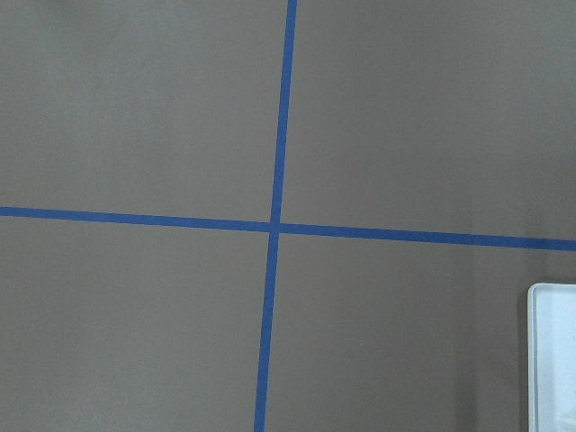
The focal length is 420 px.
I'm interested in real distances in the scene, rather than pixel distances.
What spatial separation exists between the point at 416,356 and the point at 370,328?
0.048 metres

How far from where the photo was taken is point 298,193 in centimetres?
42.2

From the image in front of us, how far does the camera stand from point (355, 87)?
0.428 metres

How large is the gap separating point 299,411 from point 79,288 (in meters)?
0.258

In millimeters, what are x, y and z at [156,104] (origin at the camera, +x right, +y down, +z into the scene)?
(-143, -123, 454)

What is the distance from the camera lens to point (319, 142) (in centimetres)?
42.6

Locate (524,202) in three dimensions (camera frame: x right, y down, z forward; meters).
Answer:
(0.222, -0.015, 0.394)

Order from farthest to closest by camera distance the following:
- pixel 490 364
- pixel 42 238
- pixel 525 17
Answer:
pixel 42 238 → pixel 525 17 → pixel 490 364

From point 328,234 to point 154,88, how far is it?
24.7 cm

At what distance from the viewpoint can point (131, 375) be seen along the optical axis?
0.421m

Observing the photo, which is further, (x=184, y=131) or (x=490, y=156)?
(x=184, y=131)

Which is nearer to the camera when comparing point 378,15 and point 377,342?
point 377,342

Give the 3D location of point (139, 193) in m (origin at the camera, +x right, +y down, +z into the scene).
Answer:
(-0.158, -0.026, 0.443)

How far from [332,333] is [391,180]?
0.522 ft

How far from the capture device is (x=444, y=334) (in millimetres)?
388

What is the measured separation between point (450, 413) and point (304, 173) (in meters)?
0.262

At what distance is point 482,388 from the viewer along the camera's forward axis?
378mm

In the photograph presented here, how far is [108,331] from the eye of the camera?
1.409 ft

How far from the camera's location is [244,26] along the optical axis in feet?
1.483

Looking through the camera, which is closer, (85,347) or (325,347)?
(325,347)

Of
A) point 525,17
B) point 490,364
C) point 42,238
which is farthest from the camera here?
point 42,238

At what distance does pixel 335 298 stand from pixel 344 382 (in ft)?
0.256

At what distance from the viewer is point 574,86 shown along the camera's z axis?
40.0 centimetres
